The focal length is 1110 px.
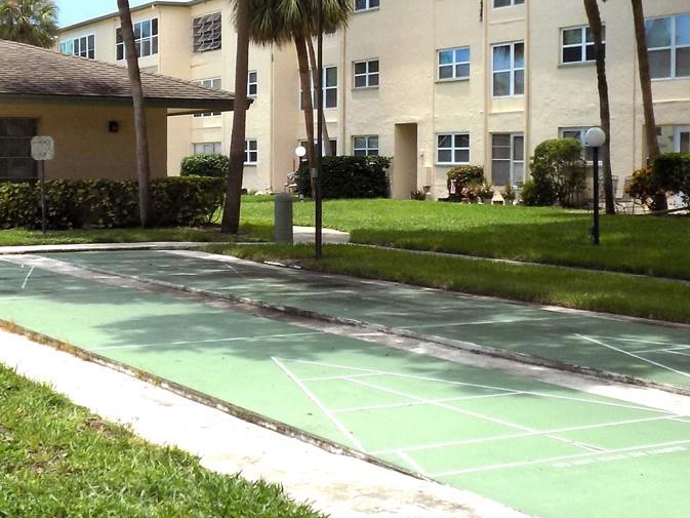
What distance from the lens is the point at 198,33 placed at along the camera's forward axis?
4934 cm

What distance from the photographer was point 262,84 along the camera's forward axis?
45.9 m

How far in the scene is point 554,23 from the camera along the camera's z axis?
33463 millimetres

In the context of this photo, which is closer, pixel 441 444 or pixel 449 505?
pixel 449 505

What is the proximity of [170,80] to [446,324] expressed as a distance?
17.8 metres

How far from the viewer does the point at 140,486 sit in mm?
5571

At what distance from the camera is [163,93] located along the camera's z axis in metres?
26.1

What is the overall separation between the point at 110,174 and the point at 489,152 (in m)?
14.2

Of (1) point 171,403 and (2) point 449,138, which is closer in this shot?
(1) point 171,403

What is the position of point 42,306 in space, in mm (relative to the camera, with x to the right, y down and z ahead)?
(-3584, 549, 13082)

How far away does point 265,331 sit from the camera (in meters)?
11.4

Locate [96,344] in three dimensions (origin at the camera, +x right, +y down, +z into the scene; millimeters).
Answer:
(-2334, 791, 10417)

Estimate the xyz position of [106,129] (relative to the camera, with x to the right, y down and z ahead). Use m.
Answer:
(-5.88, -3.18, 26.91)

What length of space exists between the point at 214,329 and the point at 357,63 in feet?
104

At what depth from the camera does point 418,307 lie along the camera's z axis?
525 inches

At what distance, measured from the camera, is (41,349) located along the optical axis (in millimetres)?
10119

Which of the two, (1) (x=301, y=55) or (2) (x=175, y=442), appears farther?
(1) (x=301, y=55)

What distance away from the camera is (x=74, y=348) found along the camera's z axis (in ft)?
33.0

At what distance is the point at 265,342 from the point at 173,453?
4498mm

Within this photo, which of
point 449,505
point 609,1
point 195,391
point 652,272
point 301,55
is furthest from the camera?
point 301,55

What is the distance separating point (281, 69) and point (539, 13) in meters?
14.1

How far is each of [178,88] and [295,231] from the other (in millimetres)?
4695

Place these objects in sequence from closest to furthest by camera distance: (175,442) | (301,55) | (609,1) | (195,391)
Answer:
(175,442), (195,391), (609,1), (301,55)
